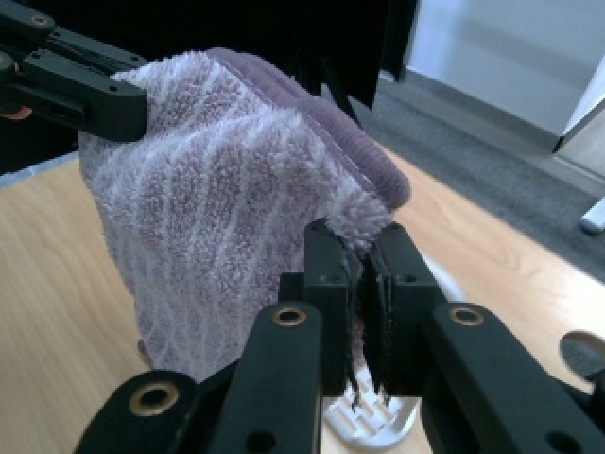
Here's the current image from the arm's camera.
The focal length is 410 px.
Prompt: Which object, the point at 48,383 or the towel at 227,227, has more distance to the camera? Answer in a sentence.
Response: Comparing the towel at 227,227 and the point at 48,383, the more distant object is the point at 48,383.

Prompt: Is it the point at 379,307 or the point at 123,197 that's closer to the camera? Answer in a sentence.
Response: Comparing the point at 379,307 with the point at 123,197, the nearer to the camera is the point at 379,307.

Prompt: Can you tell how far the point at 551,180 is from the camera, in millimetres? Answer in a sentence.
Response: The image puts the point at 551,180 at a depth of 1466 mm.

